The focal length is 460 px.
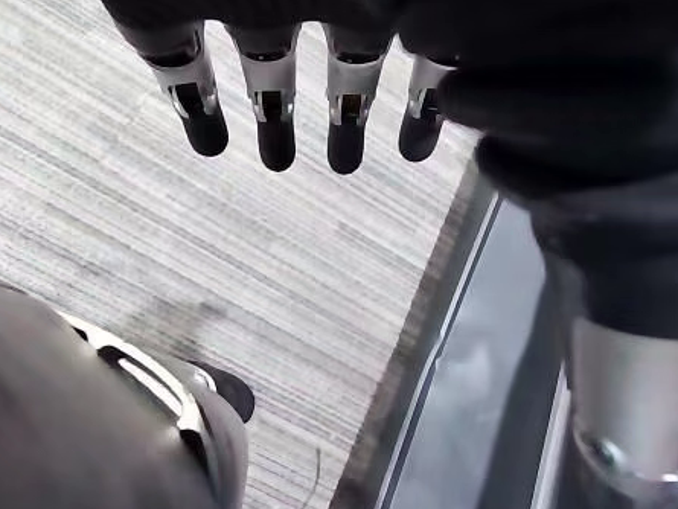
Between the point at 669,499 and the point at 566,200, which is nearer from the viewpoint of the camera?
the point at 566,200

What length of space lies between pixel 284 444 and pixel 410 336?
0.22 meters

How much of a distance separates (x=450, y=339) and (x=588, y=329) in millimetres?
456

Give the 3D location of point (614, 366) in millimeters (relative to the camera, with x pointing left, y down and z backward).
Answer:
(-44, 18, -74)

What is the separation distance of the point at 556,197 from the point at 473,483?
49.4cm

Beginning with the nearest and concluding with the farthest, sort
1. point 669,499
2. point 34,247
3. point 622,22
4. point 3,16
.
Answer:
point 622,22
point 669,499
point 34,247
point 3,16

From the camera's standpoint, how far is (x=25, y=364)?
0.393ft

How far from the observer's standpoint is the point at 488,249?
1.846 feet

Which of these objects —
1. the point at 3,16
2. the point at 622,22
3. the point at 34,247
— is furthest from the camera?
the point at 3,16

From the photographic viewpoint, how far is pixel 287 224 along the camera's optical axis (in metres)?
0.62

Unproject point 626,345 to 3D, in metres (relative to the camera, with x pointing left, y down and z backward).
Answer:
(-0.043, 0.014, -0.070)

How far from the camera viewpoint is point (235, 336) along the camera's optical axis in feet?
1.85

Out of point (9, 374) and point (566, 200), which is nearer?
point (566, 200)

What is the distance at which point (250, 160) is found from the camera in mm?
629

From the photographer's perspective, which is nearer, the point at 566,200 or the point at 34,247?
the point at 566,200

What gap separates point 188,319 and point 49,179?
228mm

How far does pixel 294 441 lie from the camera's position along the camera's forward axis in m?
0.55

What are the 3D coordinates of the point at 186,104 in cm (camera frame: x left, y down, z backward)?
(4.8, -4.7, -14.6)

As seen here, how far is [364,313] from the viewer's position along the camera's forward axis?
0.63 m

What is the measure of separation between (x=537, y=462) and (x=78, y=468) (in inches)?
20.35

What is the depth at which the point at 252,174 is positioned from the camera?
0.62 m

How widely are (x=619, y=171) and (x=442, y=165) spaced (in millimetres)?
704

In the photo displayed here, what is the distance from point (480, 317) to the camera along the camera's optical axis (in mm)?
534
